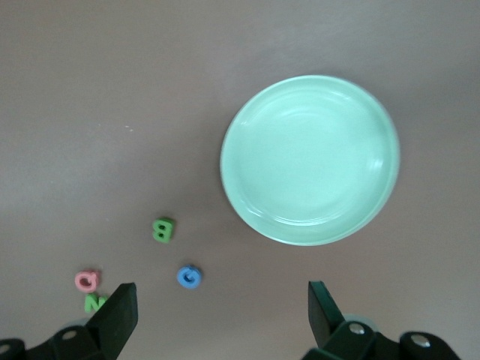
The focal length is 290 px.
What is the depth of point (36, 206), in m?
0.40
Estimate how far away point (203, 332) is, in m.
0.44
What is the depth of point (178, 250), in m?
0.40
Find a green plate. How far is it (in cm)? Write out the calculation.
Pixel: (310, 159)
Edge pixels: (220, 160), (399, 160)
Apparent size = 399 - 220 = 179 px
Actual size ≈ 19.9 cm
Distance from the camera = focal length × actual size / apparent size = 290 × 19.9 / 179 = 32.2 cm
